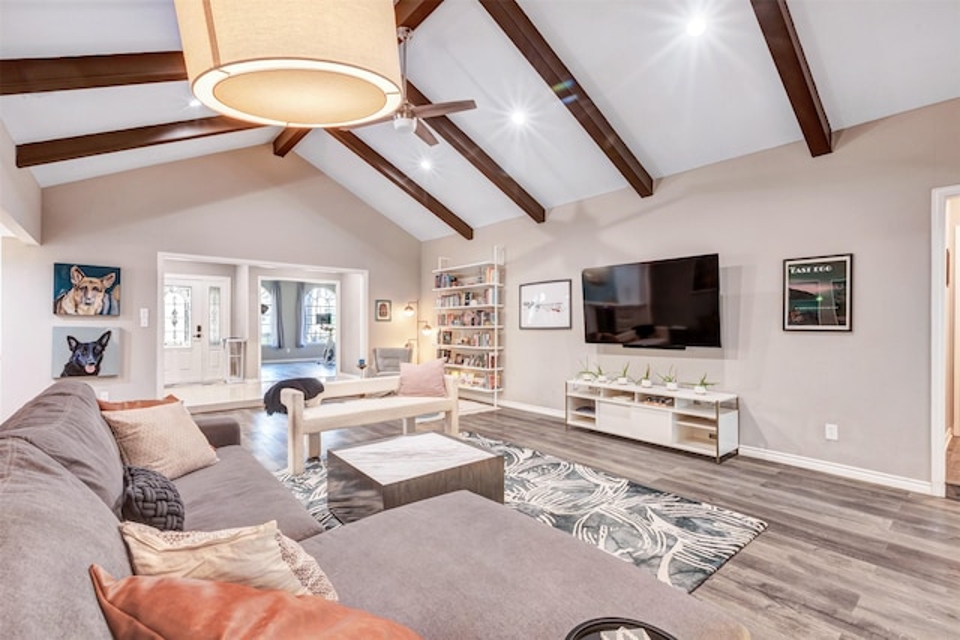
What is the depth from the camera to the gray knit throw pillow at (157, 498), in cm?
161.9
